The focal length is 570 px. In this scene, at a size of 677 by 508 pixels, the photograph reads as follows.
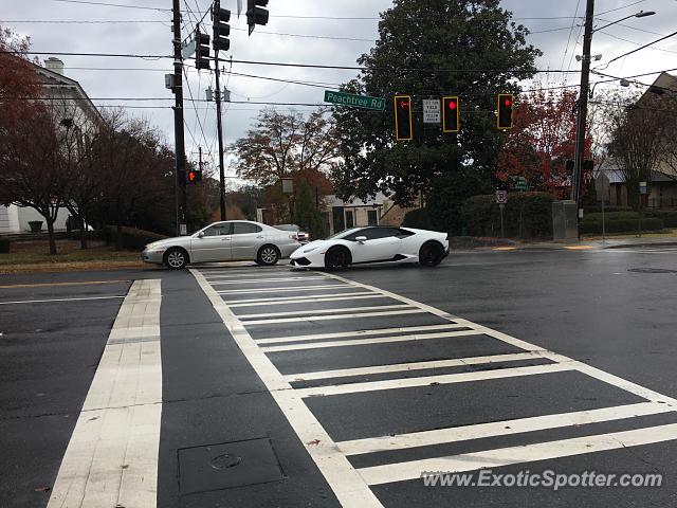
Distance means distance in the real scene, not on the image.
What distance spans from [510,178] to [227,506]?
3353 centimetres

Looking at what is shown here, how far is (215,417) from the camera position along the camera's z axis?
4.60m

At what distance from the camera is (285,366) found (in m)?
6.03

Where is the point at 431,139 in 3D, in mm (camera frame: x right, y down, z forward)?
(5677, -7039, 34812)

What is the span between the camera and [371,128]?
36.1m

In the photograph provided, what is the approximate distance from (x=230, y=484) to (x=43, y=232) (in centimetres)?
4035

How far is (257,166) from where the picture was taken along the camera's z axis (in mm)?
54938

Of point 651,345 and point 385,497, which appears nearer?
point 385,497

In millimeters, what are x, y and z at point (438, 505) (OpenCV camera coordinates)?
(567, 1425, 3219)

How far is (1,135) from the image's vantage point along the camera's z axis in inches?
821

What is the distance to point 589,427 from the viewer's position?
14.0 feet

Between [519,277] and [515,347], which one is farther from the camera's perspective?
[519,277]

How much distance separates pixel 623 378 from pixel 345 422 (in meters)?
2.84

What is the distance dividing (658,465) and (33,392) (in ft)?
17.2

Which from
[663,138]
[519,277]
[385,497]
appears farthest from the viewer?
[663,138]

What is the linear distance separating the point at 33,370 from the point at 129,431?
8.12 ft

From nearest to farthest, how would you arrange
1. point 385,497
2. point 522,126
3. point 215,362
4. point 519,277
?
1. point 385,497
2. point 215,362
3. point 519,277
4. point 522,126

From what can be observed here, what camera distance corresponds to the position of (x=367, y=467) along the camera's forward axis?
3666mm

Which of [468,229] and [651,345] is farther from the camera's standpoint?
[468,229]

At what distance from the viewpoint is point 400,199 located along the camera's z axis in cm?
3856

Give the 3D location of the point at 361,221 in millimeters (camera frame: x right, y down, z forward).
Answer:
(2865, -4064, 71500)

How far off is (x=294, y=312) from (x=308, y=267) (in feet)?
21.8

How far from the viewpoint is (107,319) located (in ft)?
29.2
